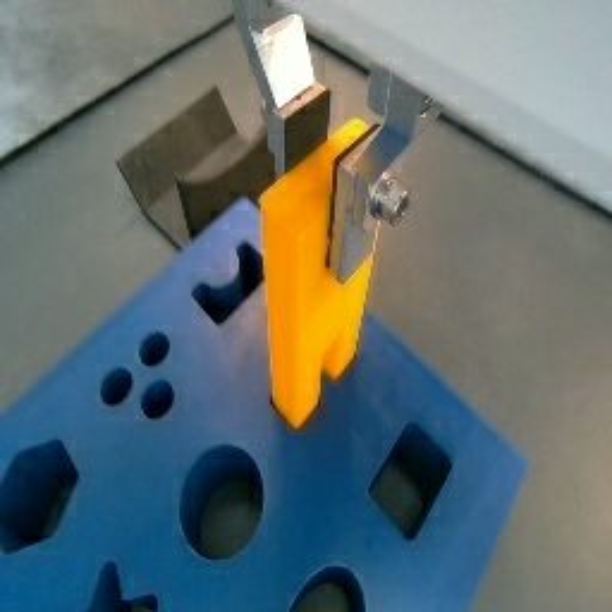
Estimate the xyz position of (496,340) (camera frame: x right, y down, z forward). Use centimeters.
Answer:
(15.5, 1.9, 29.3)

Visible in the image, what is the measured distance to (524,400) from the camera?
0.271 m

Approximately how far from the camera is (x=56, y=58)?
397mm

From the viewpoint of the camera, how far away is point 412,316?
0.991ft

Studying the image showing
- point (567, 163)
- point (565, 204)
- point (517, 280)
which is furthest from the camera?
point (565, 204)

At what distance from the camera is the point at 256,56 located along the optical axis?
115 mm

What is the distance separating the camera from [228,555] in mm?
223

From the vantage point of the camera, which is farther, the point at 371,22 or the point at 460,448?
the point at 460,448

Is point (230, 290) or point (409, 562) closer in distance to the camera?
point (409, 562)

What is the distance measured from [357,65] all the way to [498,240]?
245 mm

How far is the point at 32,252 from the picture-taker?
328 millimetres

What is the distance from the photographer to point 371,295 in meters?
0.311

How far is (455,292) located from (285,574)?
8.66 inches

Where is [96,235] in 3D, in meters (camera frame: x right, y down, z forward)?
(-0.183, -0.050, 0.337)

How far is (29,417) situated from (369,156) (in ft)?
0.706

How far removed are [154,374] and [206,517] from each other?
75mm

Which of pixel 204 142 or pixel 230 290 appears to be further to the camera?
pixel 204 142

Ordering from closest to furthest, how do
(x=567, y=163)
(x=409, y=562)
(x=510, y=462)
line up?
(x=567, y=163) < (x=409, y=562) < (x=510, y=462)

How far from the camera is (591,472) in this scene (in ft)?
0.815

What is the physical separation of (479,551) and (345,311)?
11.0 cm

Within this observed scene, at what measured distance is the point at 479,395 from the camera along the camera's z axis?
0.893 ft

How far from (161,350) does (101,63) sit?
1.062ft

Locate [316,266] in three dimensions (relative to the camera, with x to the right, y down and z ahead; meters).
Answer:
(0.007, -0.011, 0.137)
